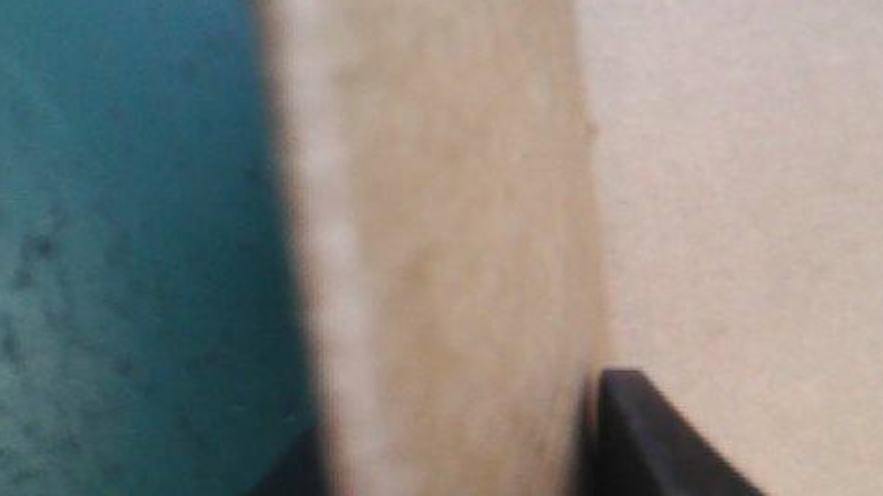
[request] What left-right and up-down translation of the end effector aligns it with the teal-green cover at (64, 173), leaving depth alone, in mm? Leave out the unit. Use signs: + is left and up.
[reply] [80, 15]
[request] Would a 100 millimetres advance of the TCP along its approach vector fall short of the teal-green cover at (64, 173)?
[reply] no
